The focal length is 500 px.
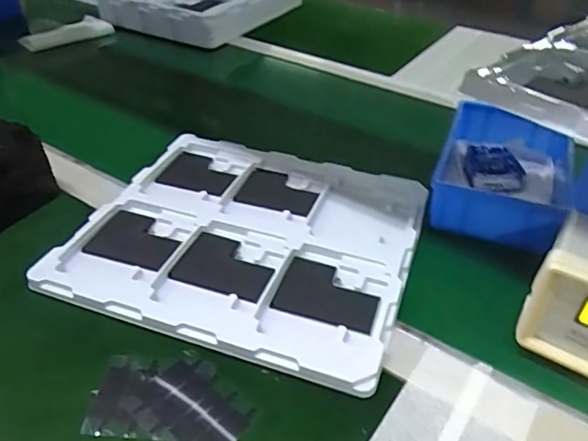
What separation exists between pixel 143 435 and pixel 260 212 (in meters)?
0.26

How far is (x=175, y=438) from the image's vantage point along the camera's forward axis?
35.6 centimetres

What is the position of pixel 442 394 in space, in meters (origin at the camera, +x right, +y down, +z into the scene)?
(0.113, 0.132, 0.378)

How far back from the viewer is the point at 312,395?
376 mm

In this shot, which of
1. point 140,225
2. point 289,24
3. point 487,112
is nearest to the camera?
point 140,225

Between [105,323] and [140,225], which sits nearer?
[105,323]

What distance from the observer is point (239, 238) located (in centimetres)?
50.9

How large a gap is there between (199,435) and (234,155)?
36.1 centimetres

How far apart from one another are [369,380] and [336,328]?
0.06 metres

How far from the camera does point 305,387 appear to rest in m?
0.38

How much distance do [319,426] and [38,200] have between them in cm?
38.4

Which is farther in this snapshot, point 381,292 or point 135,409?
point 381,292

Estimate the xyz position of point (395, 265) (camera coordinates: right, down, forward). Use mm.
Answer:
(96, 42, 471)

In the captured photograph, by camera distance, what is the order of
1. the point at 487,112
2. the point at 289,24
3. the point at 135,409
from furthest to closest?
the point at 289,24
the point at 487,112
the point at 135,409

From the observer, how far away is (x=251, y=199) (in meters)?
0.57

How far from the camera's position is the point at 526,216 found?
48.3 centimetres

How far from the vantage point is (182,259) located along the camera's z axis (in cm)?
49.2

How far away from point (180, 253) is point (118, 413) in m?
0.17

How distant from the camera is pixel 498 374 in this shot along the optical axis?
0.40 metres

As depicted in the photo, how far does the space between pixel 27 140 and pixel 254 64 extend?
2.130 ft

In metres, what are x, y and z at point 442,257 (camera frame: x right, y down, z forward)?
(0.157, 0.039, 0.523)

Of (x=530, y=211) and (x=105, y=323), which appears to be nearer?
(x=105, y=323)

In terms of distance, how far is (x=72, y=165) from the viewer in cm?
62.1
